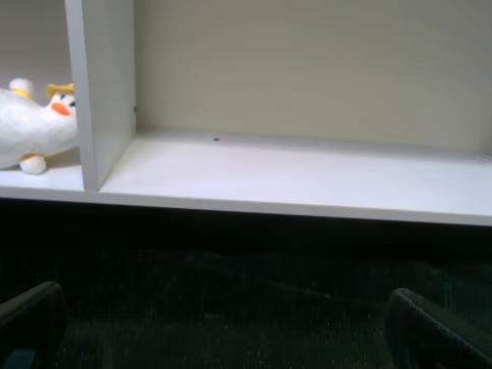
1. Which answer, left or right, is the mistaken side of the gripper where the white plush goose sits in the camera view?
right
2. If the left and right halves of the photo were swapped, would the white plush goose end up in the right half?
yes
